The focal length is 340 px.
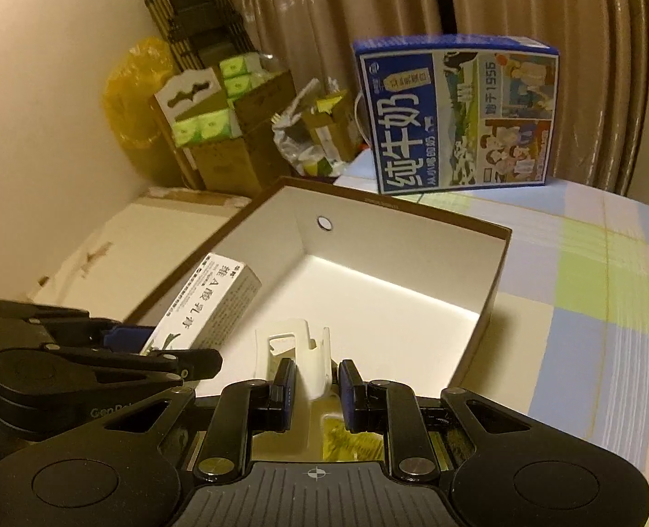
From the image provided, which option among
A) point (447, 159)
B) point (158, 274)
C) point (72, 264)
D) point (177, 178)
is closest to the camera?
point (447, 159)

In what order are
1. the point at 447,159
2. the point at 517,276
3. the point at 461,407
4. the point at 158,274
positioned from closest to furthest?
1. the point at 461,407
2. the point at 517,276
3. the point at 447,159
4. the point at 158,274

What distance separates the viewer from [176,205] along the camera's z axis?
124.0cm

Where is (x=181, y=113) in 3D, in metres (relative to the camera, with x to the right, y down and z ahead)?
(-0.493, -0.534, 1.049)

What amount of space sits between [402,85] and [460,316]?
27.7 centimetres

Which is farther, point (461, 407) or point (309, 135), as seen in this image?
point (309, 135)

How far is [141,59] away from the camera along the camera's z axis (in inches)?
41.59

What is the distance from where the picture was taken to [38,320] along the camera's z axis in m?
0.146

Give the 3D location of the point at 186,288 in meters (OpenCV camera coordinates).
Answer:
(-0.089, 0.015, 0.209)

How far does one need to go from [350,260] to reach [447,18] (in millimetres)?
1218

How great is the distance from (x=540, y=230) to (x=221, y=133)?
89.4cm

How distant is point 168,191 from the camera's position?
1.338 meters

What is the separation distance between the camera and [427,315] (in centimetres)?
33.2

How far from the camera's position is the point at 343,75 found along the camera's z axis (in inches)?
56.42

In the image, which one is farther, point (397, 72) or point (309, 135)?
point (309, 135)

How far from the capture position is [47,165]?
101.5 cm

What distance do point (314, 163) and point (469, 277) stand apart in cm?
80.0

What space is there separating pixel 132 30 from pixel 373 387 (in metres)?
1.710

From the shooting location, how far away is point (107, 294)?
37.36 inches

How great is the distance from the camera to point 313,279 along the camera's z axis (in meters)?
0.401

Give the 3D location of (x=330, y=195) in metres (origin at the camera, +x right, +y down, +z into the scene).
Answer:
(0.006, -0.068, 0.339)

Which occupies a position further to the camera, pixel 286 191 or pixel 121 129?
pixel 121 129

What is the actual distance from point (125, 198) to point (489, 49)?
1.531 meters
